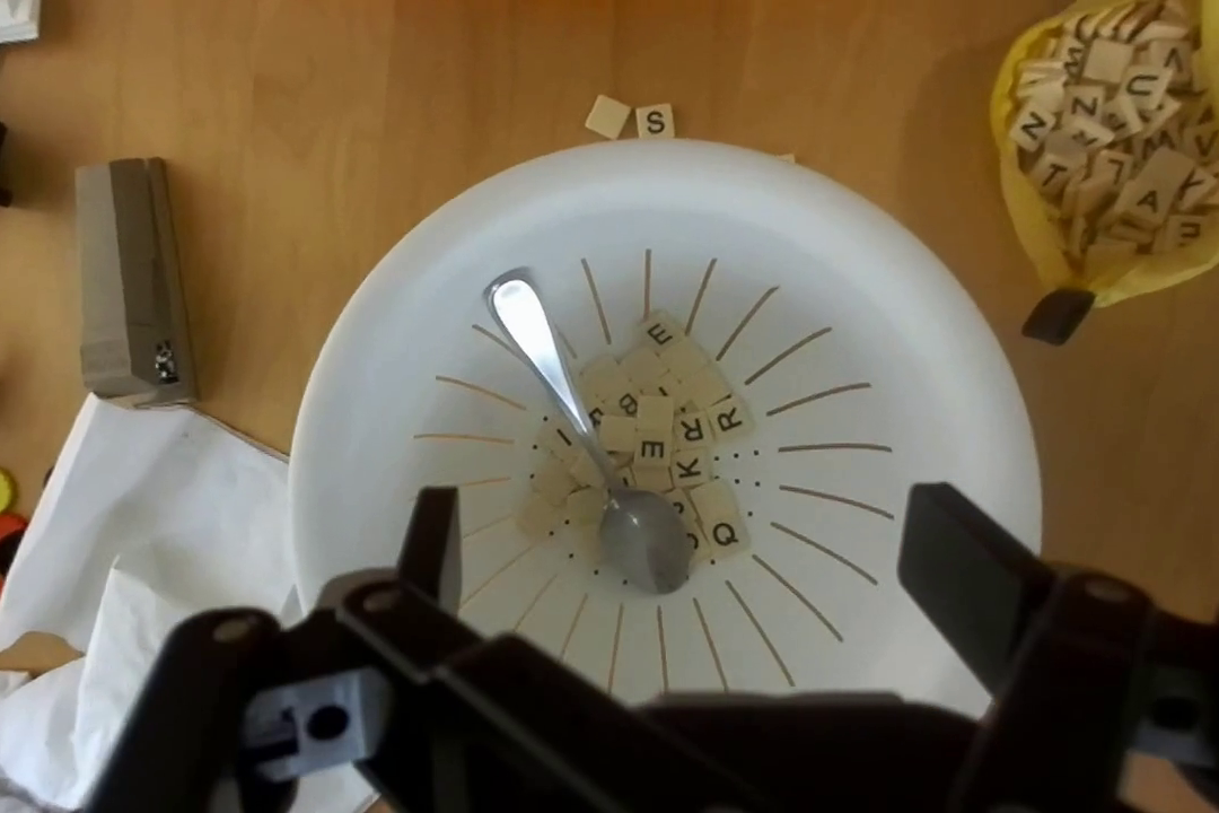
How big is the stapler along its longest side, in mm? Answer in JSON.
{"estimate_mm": 135}

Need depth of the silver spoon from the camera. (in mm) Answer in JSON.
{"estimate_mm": 412}

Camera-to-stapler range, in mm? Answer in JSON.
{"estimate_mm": 445}

